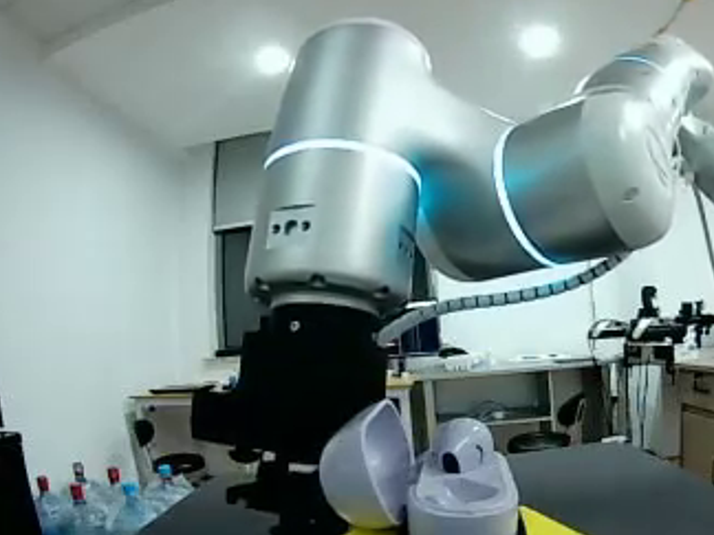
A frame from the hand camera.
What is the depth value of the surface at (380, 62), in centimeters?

26.5 centimeters

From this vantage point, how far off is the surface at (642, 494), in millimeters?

395 millimeters

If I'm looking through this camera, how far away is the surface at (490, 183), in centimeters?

26.6 centimeters

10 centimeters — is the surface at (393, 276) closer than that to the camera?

no

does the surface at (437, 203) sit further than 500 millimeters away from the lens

no

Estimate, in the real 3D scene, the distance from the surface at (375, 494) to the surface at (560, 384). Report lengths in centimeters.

273.3 centimeters

